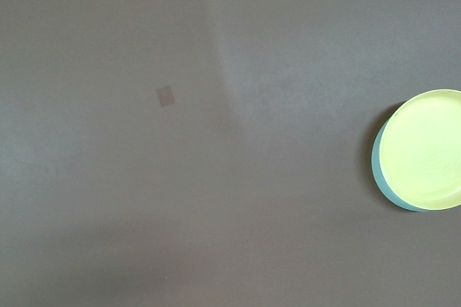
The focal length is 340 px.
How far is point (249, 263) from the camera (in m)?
0.577
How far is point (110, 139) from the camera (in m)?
0.555
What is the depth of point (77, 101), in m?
0.549
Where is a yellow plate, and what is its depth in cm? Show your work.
Location: (429, 148)
Endpoints: (422, 94), (422, 211)
Size in the image = 211 - 94 = 117 px
Physical size ≈ 18.5 cm
Distance = focal length × physical size / size in the image = 340 × 18.5 / 117 = 53.8 cm
